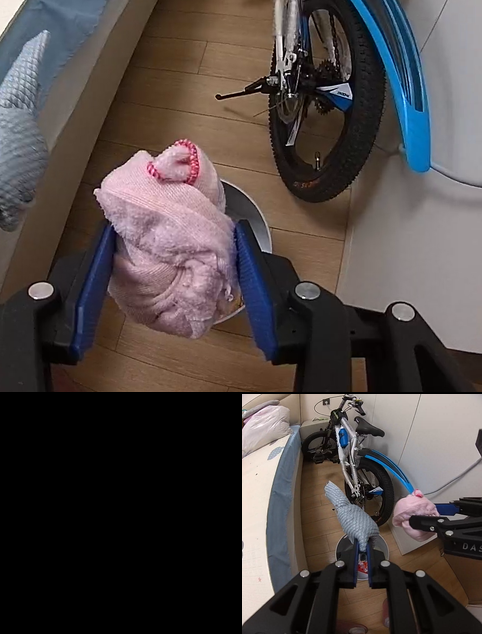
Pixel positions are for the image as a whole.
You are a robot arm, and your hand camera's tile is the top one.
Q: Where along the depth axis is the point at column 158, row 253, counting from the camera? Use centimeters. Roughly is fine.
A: Approximately 10 cm
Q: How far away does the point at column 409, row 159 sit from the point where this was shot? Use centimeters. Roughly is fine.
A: Approximately 31 cm
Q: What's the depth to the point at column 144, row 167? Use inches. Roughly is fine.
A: Approximately 4 in
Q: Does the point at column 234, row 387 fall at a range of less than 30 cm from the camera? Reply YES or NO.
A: NO
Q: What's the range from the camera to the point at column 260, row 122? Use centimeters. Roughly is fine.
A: Approximately 82 cm
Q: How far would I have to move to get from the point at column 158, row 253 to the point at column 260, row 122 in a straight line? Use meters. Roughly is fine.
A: Approximately 0.75 m
